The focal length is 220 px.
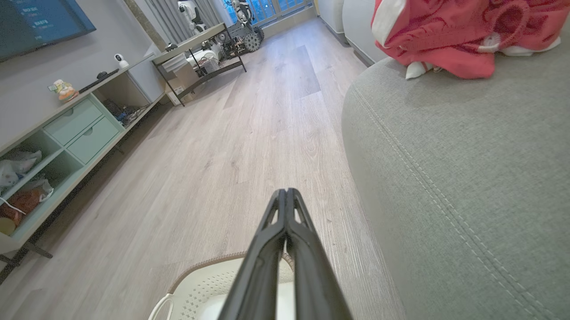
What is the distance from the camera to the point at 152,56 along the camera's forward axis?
2206mm

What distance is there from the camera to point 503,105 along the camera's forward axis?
23.5 centimetres

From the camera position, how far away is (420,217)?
0.230 meters

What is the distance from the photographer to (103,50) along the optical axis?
2125 millimetres

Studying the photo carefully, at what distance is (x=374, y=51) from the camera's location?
97.6 centimetres

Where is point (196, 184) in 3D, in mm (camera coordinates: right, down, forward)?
(-419, 112, 1065)

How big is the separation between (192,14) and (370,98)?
3311mm

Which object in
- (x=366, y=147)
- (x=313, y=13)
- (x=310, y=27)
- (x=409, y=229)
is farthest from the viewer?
(x=313, y=13)

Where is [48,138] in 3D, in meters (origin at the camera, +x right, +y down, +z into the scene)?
(-1.319, -0.127, 1.200)

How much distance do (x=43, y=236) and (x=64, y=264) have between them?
57.2 cm

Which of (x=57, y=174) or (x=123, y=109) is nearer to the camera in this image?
(x=57, y=174)

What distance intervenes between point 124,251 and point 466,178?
44.60 inches

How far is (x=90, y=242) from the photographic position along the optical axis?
3.484 ft

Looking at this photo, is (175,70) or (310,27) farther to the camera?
(310,27)

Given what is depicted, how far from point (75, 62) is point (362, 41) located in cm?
229.0

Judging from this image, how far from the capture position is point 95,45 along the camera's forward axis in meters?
2.055

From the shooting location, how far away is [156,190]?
117.7 centimetres

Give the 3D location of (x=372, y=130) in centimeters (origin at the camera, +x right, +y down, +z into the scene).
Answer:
(13.3, -4.5, 34.0)

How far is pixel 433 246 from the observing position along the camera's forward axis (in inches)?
8.32

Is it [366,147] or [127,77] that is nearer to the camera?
[366,147]

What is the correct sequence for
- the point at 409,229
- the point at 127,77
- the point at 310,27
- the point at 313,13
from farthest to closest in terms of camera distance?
1. the point at 313,13
2. the point at 310,27
3. the point at 127,77
4. the point at 409,229

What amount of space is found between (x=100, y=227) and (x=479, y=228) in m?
1.480

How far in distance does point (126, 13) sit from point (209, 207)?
9.700 feet
